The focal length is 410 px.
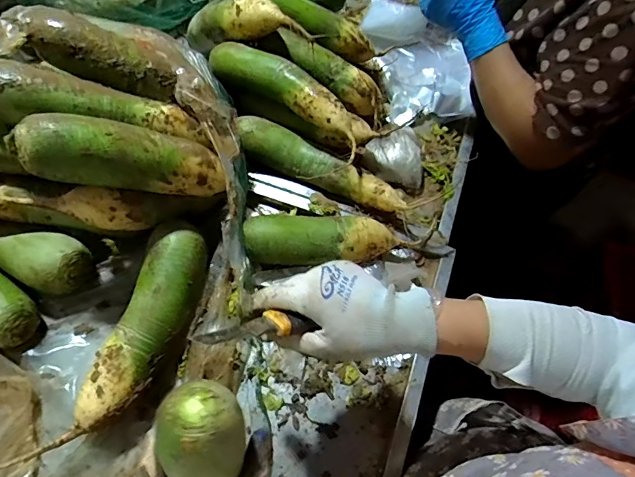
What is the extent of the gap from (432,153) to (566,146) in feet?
0.700

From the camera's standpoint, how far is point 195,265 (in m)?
0.513

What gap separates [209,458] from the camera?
9.92 inches

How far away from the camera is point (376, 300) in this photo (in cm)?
33.4

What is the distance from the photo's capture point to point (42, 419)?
1.577ft

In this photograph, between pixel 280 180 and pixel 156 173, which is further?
pixel 280 180

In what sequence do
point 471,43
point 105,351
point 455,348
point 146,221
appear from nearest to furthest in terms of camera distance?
point 455,348
point 105,351
point 146,221
point 471,43

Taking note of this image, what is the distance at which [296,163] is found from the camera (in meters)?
0.613

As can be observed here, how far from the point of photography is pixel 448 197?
2.101 ft

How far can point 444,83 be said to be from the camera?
78.8cm

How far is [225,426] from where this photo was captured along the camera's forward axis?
0.843ft

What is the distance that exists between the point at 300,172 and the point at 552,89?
1.143 feet

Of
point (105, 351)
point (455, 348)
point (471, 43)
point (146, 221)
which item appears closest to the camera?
point (455, 348)

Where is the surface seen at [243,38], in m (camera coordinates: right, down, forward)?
(-0.110, -0.298, 0.614)

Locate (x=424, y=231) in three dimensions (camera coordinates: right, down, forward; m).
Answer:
(0.158, -0.010, 0.611)

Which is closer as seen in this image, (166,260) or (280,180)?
(166,260)

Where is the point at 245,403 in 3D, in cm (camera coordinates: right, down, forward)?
(-8.7, 19.9, 49.7)

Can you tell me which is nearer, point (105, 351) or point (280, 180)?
point (105, 351)

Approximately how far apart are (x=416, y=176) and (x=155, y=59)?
0.410m

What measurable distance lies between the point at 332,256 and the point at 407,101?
35.3 cm

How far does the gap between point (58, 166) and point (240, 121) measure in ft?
0.884

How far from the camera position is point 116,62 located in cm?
52.7

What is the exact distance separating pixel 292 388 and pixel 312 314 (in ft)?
0.725
